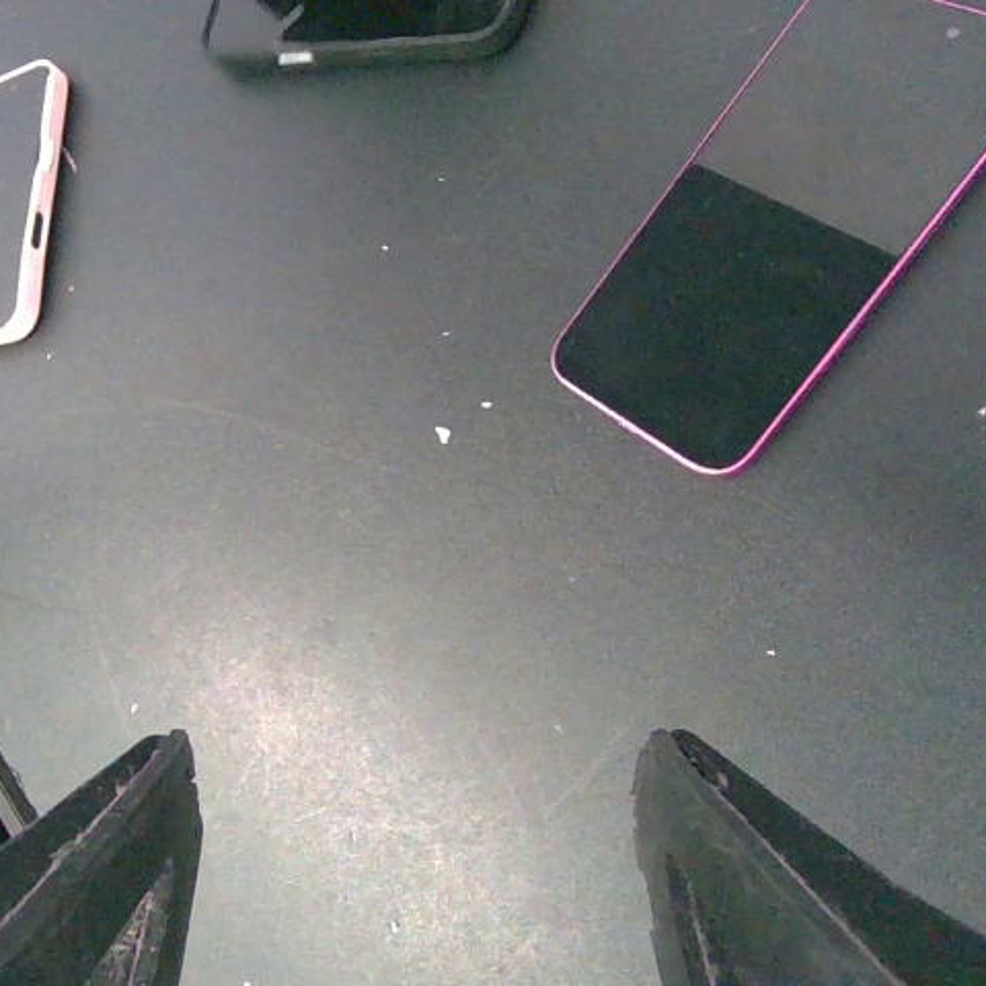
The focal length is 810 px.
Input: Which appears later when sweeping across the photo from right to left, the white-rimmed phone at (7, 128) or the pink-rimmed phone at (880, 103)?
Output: the white-rimmed phone
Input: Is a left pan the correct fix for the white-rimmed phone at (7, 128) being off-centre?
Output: yes
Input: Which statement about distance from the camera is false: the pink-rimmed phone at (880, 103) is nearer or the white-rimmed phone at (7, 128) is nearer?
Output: the white-rimmed phone is nearer
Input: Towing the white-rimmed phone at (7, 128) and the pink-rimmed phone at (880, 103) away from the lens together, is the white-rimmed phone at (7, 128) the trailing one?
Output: no
